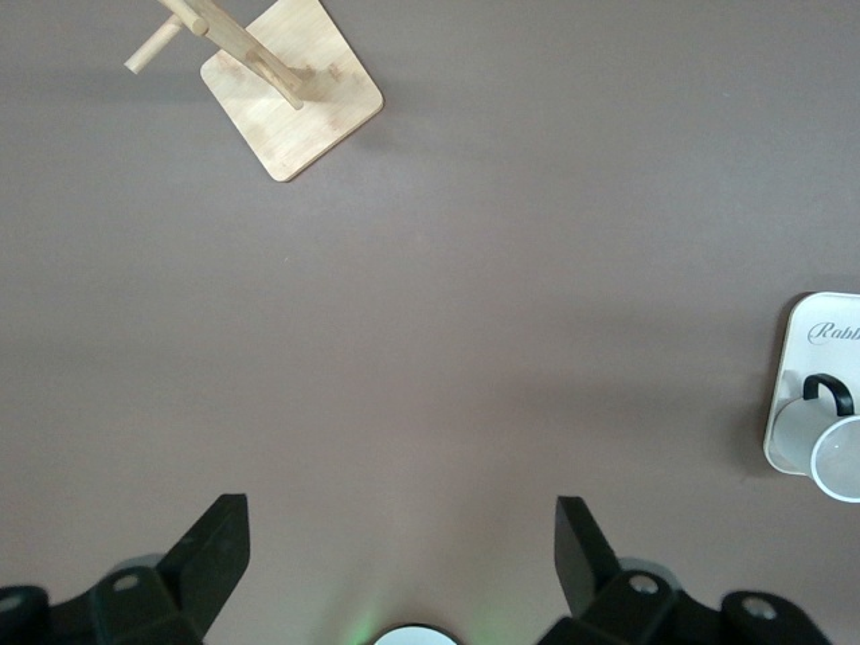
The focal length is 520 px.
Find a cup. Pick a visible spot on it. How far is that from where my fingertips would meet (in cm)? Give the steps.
Where the fingertips would meet: at (401, 525), depth ~ 16.4 cm
Cup: at (816, 429), depth ~ 55.2 cm
Forward = object depth - fingertip depth = 55.2 - 16.4 = 38.8 cm
Right of the fingertips ~ 41.9 cm
Down from the fingertips ~ 4.6 cm
Total distance = sqrt(forward**2 + right**2 + down**2) = sqrt(38.8**2 + 41.9**2 + 4.6**2) = 57.3 cm
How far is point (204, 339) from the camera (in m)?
0.670
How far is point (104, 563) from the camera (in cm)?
74.0
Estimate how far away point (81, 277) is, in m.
0.670
